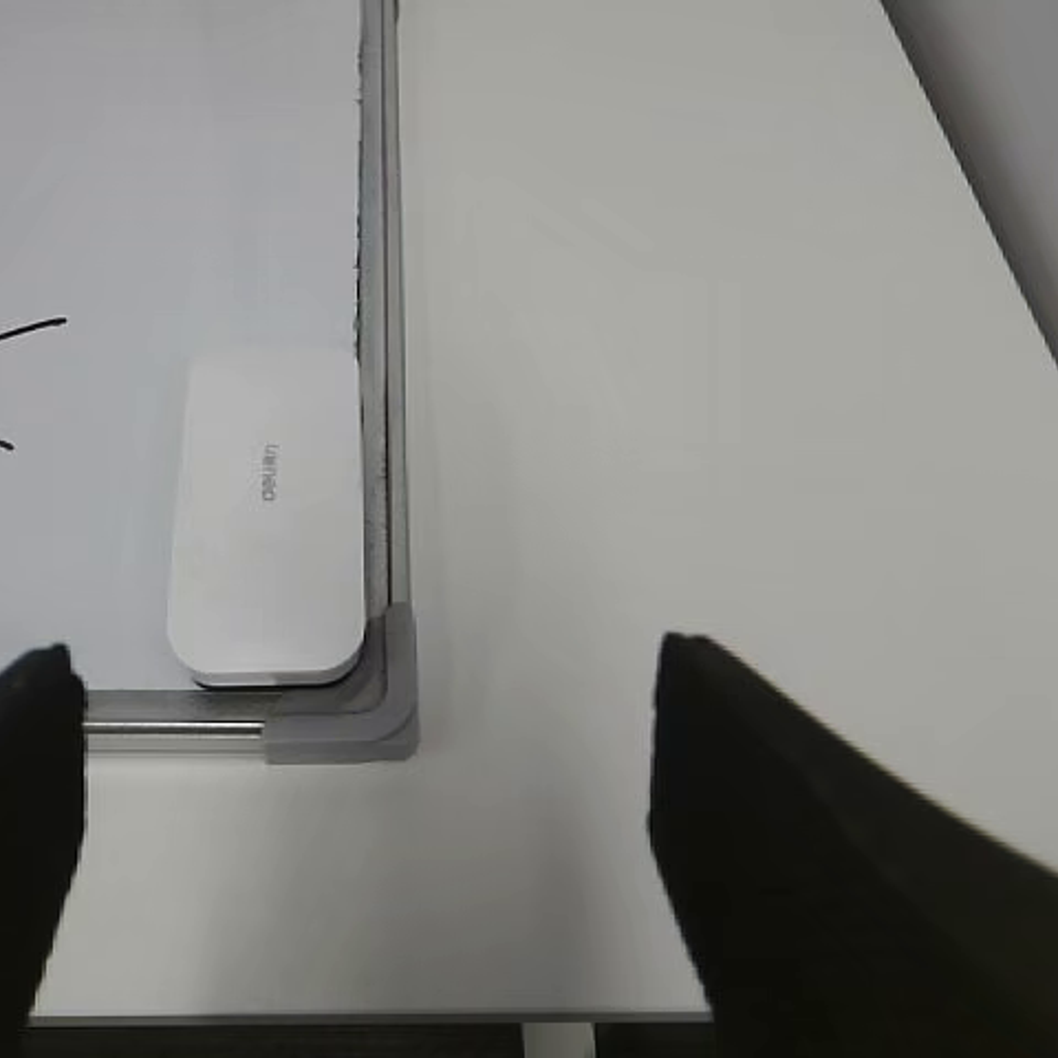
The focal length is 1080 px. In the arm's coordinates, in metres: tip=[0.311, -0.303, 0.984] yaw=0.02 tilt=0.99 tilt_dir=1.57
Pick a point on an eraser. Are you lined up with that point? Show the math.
Eraser: pixel (265, 519)
Spot straight below the gripper: (332, 994)
Error right in the image ≈ -0.022 m
Error up in the image ≈ 0.138 m
Image right, in the arm's axes = (cos(yaw), sin(yaw)) = (cos(0.02), sin(0.02)) = (1.000, 0.020)
Image up, in the arm's axes = (-sin(yaw), cos(yaw)) = (-0.020, 1.000)
Move = error right * image right + error up * image up = -0.022 * (1.000, 0.020) + 0.138 * (-0.020, 1.000) = (-0.025, 0.138) m
Goal = tip + move = (0.311, -0.303) + (-0.025, 0.138) = (0.286, -0.165) m
Length of the move = sqrt((-0.025)^2 + 0.138^2) = 0.140 m
Lined up (within 0.02 m)? 0.140 >= 0.02, so no
